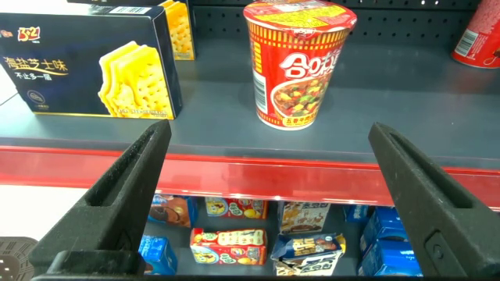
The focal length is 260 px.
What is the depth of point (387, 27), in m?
0.43
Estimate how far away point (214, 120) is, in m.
0.26
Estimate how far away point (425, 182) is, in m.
0.09
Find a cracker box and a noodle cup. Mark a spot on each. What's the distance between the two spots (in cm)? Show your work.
Cracker box: at (231, 247), depth ≈ 49.9 cm
Noodle cup: at (299, 30), depth ≈ 18.0 cm
Gap across the image ≈ 29.3 cm
Depth gap = 49.9 − 18.0 = 31.9 cm
Distance = √(gap across the image² + depth gap²) = √(29.3² + 31.9²) = 43.3 cm
